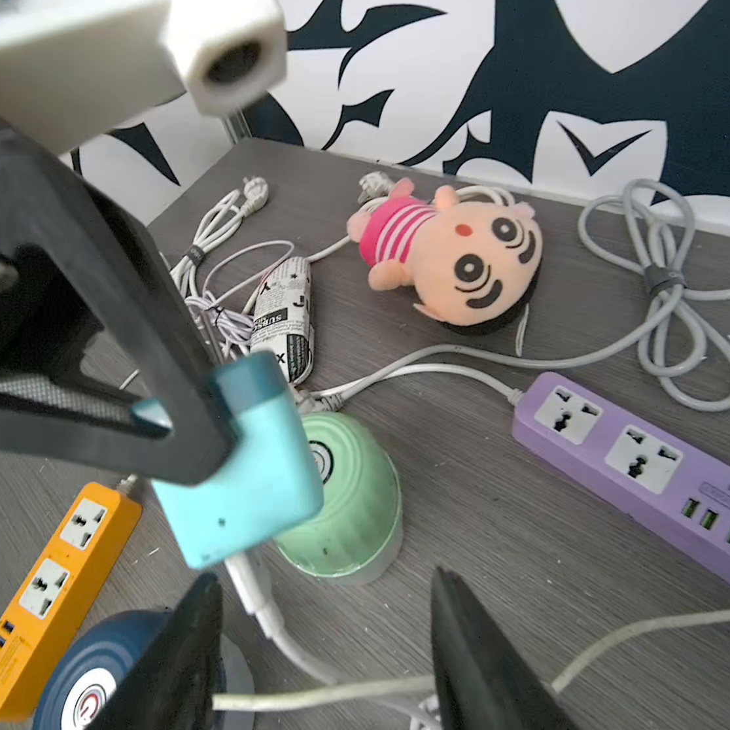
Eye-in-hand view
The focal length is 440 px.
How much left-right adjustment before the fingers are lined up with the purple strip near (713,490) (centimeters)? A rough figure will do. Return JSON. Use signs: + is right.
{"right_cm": 23}
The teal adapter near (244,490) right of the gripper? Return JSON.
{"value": false}
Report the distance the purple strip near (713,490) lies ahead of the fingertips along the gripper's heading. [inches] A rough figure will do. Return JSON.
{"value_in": 5}
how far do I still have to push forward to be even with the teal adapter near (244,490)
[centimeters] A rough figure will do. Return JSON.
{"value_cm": 2}
